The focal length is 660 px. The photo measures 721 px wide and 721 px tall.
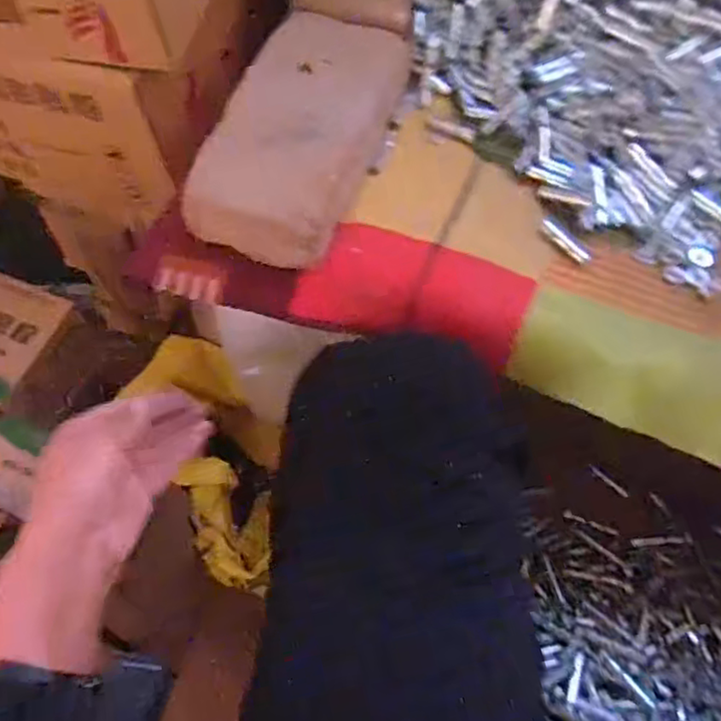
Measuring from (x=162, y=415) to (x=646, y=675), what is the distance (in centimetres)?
47.7

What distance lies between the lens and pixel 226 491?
0.68m

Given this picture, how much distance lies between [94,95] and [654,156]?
455 mm

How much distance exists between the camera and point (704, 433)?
46.4 centimetres

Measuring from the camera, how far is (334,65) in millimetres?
567

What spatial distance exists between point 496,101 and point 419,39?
0.09 metres

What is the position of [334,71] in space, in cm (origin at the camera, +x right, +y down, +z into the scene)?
(-2.4, -23.8, 56.3)

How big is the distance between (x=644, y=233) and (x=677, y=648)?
0.37 m

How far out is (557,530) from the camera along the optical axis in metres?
0.67

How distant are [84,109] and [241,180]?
19.7 centimetres

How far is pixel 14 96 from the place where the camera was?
586 mm

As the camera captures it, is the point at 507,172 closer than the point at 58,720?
No

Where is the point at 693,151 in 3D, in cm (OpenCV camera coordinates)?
(25.5, -16.0, 54.6)

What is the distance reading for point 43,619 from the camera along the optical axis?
328mm

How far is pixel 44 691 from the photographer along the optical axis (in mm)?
314

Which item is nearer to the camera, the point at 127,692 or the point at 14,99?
the point at 127,692

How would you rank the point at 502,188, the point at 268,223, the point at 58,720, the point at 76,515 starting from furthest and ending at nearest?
1. the point at 502,188
2. the point at 268,223
3. the point at 76,515
4. the point at 58,720

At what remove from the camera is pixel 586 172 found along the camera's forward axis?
1.836 feet

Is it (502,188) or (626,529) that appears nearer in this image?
(502,188)

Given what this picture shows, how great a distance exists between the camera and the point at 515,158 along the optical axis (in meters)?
0.58

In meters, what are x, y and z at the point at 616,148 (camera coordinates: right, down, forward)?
(0.203, -0.168, 0.561)

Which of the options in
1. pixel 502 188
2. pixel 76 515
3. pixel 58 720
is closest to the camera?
pixel 58 720

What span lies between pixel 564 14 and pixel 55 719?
2.132 feet
